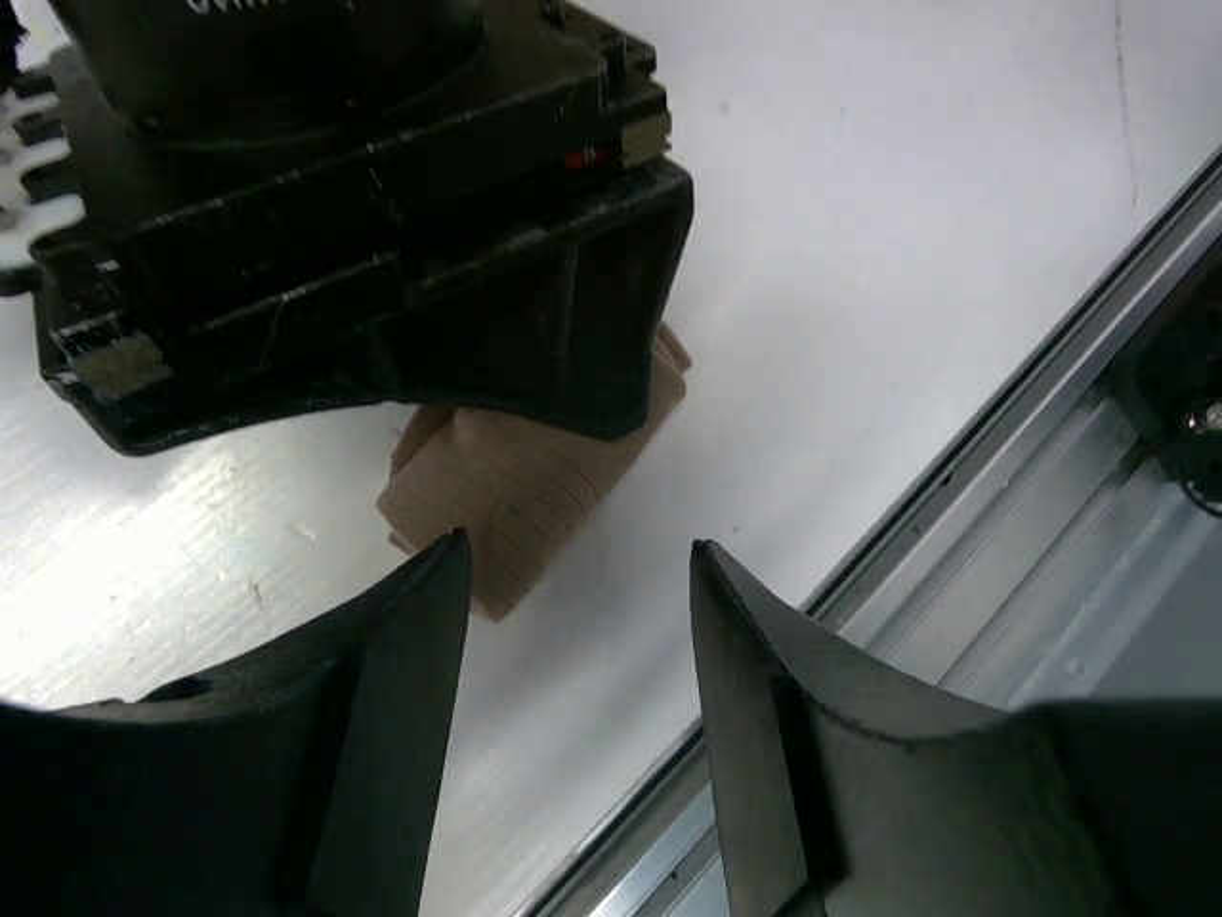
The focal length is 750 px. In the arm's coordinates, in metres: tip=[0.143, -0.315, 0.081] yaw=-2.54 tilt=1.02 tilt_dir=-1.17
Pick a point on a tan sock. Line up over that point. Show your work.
Tan sock: pixel (520, 482)
Going straight down, the gripper lands at: (534, 549)
Error right in the image ≈ -0.004 m
Error up in the image ≈ 0.016 m
Image right, in the arm's axes = (cos(yaw), sin(yaw)) = (cos(-2.54), sin(-2.54)) = (-0.824, -0.566)
Image up, in the arm's axes = (-sin(yaw), cos(yaw)) = (0.566, -0.824)
Move = error right × image right + error up × image up = -0.004 × (-0.824, -0.566) + 0.016 × (0.566, -0.824) = (0.012, -0.011) m
Goal = tip + move = (0.143, -0.315) + (0.012, -0.011) = (0.155, -0.326) m
Length of the move = √(0.012² + (-0.011)²) = 0.016 m
Lined up already (within 0.02 m)? 0.016 < 0.02, so yes
